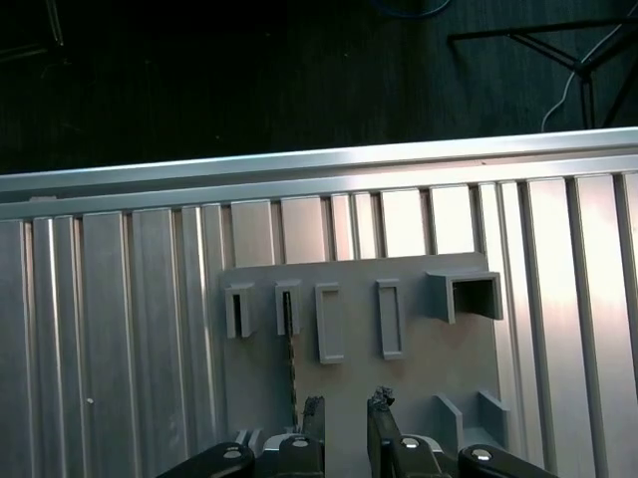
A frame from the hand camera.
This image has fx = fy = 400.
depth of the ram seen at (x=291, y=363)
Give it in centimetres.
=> 29.4cm
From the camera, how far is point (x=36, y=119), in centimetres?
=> 107.7cm
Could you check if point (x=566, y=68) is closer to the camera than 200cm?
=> yes
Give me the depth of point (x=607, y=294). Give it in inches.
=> 12.3in
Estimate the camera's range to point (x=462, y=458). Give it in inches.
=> 4.3in
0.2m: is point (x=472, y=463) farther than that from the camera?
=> no
